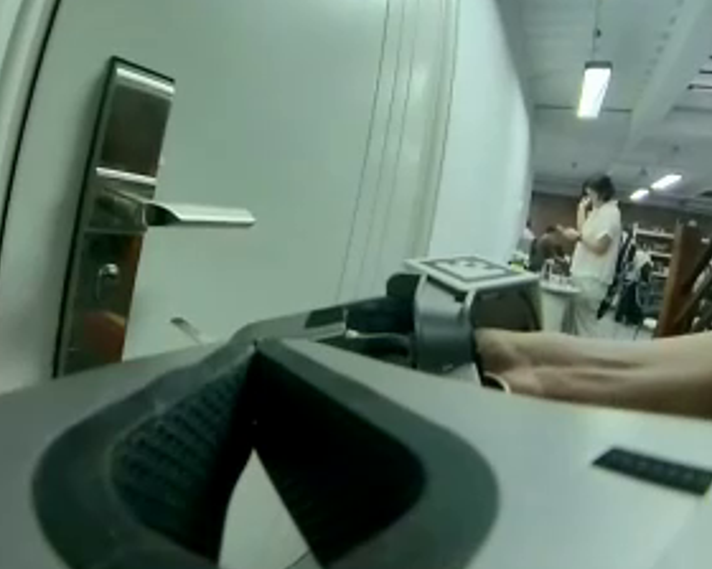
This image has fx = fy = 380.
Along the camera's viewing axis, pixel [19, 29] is seventeen centimetres out.
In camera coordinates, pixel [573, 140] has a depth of four hundred fifteen centimetres.
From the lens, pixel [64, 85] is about twenty-two centimetres away.
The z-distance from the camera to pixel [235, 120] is thirty-nine centimetres.
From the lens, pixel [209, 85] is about thirty-four centimetres away.
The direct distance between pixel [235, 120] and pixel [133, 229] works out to seventeen centimetres.
